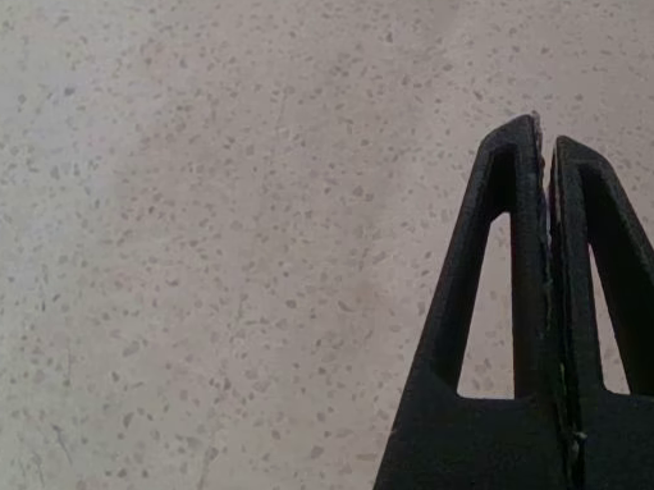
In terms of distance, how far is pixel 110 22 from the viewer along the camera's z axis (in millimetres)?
375

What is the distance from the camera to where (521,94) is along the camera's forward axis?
1.117ft

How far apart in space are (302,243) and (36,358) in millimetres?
100

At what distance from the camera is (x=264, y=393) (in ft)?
0.979

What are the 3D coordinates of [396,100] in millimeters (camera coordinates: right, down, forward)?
(29, -60, 345)

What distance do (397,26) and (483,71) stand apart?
44mm

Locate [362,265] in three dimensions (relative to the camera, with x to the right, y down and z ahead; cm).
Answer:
(1.4, 0.7, 31.4)

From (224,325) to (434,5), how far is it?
168 mm

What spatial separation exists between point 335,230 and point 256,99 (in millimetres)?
70

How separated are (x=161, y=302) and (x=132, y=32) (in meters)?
0.128

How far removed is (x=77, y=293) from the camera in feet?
1.056

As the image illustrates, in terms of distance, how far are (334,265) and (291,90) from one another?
0.270 feet

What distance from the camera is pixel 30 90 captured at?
1.191 feet

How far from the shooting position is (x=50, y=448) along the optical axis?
0.982 feet

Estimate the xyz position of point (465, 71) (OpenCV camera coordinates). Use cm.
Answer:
(5.9, -7.4, 34.8)

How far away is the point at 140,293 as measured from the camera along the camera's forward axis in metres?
0.319

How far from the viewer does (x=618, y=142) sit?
1.070 feet

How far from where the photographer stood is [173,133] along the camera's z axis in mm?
347
